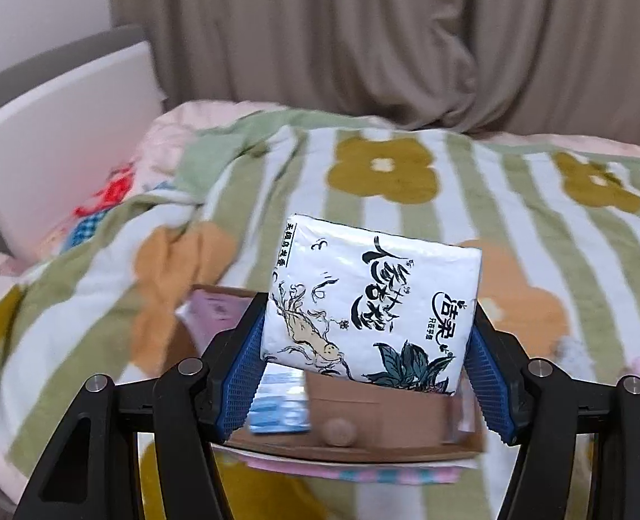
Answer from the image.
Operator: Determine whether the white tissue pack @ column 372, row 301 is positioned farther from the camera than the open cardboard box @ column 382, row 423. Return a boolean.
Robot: False
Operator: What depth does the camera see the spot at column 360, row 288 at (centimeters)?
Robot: Depth: 9.7 centimeters.
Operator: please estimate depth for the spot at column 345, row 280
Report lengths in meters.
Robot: 0.098 meters or so.
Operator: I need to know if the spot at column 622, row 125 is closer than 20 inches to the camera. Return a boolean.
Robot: False
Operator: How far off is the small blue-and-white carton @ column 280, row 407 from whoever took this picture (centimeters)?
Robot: It's about 35.4 centimeters away.
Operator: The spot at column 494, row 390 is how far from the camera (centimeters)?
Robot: Depth: 7.5 centimeters.
